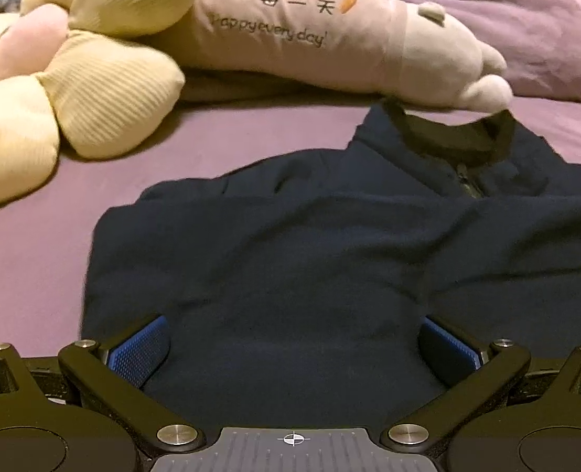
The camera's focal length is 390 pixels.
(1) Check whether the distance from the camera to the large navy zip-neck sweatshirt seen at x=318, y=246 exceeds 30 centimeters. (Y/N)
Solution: N
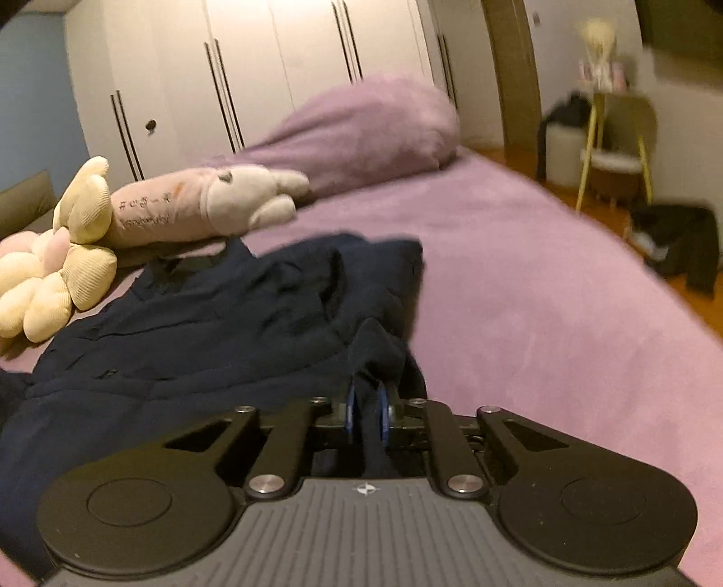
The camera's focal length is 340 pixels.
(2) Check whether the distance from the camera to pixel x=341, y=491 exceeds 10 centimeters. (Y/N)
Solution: N
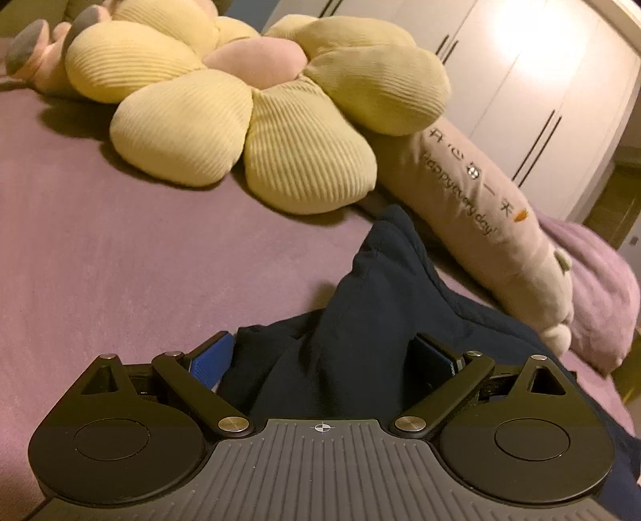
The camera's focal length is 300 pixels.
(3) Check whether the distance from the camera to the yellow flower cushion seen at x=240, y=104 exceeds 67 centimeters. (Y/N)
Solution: N
